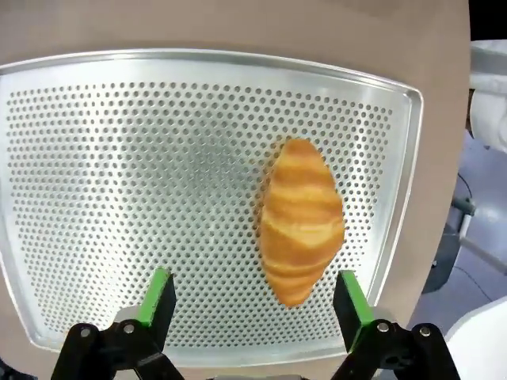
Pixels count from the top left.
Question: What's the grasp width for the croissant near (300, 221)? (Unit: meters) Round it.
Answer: 0.07 m

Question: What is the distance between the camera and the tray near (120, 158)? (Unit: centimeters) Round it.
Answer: 21 cm

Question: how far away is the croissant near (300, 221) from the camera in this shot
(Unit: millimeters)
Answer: 200 mm

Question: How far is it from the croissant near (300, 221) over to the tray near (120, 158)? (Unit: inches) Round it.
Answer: 6 in

